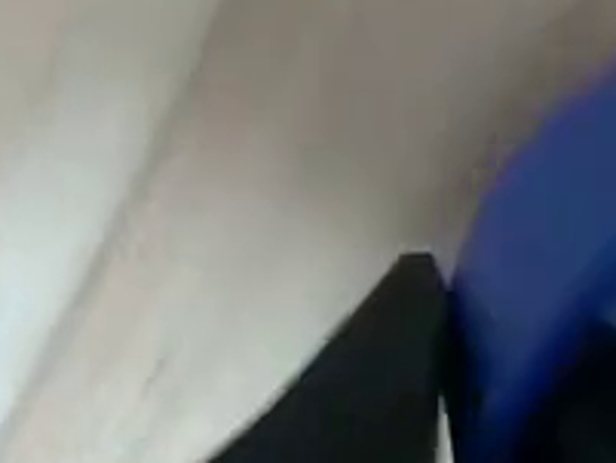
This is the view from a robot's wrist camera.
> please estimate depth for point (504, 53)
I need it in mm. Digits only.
108
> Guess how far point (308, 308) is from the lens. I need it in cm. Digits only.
12.3
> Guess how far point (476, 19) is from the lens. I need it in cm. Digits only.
10.7
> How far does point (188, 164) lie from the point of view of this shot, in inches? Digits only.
4.5
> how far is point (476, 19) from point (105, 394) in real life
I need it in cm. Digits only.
6.5
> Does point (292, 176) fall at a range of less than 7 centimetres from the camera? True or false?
false
